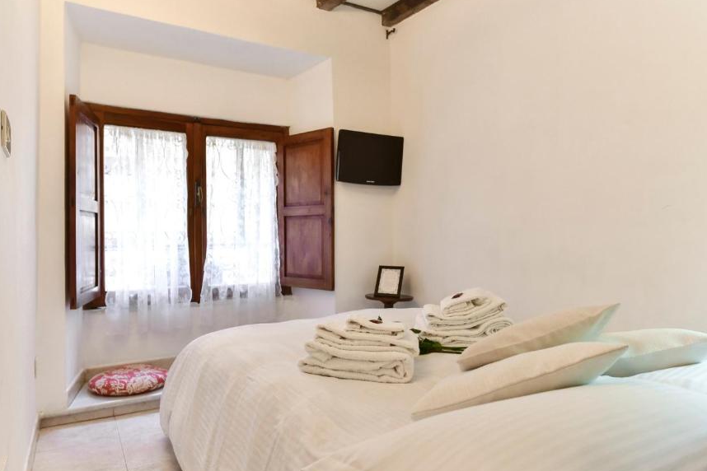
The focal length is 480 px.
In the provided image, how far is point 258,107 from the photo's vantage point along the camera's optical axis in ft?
14.5

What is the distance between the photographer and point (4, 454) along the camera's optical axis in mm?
1489

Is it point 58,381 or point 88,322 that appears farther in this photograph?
point 88,322

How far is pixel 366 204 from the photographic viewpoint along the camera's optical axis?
419 cm

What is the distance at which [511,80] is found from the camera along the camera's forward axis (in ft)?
10.6

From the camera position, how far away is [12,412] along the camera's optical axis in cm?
171

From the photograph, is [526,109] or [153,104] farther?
[153,104]

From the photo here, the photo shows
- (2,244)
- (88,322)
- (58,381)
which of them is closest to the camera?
(2,244)

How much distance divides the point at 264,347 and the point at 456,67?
2.64 meters

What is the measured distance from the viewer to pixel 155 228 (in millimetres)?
3781

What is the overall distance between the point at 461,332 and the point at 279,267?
265cm

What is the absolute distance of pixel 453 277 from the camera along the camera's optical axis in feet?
12.0

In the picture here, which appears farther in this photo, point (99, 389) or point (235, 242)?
point (235, 242)

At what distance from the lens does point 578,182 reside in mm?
2825

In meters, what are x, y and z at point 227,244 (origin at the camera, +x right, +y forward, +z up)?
(-1.09, 4.14, -0.07)

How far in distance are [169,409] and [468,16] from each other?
3.24m

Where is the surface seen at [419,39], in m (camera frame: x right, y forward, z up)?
(0.54, 4.00, 1.62)

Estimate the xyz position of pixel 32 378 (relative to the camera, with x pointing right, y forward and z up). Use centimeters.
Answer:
(-173, 255, -77)

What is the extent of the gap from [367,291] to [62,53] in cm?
283

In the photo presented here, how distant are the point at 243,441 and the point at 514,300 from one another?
85.6 inches

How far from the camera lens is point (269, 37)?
12.3 feet

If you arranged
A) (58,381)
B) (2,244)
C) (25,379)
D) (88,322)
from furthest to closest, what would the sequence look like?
(88,322) → (58,381) → (25,379) → (2,244)

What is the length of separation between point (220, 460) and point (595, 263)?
2191 millimetres
